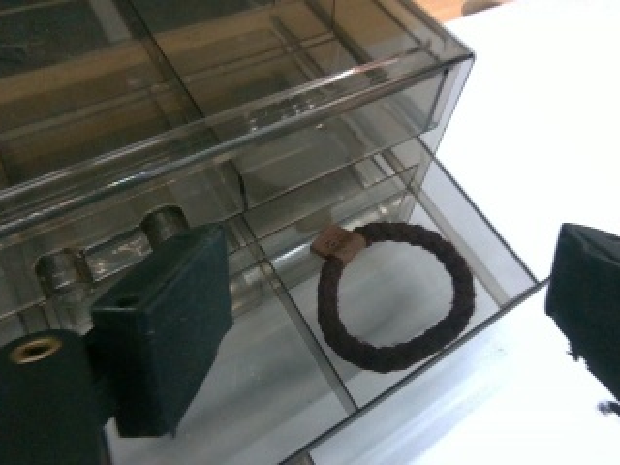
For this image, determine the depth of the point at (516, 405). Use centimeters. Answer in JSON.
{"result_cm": 17.5}
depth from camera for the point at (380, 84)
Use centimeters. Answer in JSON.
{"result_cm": 11.8}
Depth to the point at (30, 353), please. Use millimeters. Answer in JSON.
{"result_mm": 66}
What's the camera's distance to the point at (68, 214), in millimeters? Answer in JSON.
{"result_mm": 96}
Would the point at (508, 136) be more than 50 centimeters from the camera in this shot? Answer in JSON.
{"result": false}
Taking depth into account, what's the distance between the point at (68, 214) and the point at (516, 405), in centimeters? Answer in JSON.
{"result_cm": 18.1}
